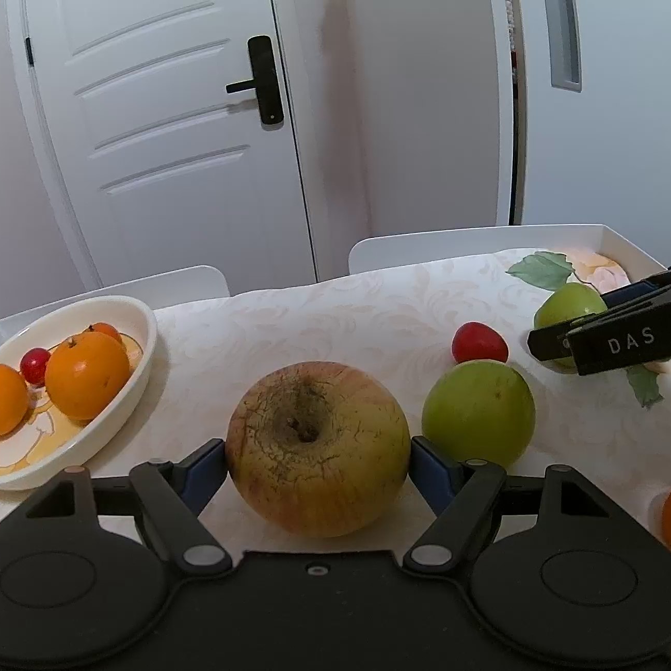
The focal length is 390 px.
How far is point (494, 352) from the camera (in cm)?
20.8
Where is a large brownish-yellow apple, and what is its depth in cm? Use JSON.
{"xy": [318, 446], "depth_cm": 12.2}
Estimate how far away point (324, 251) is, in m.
1.213
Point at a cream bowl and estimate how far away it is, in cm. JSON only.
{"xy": [132, 385], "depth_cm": 20.2}
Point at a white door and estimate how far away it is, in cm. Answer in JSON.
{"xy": [179, 144], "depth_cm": 94.6}
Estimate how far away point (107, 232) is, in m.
1.076
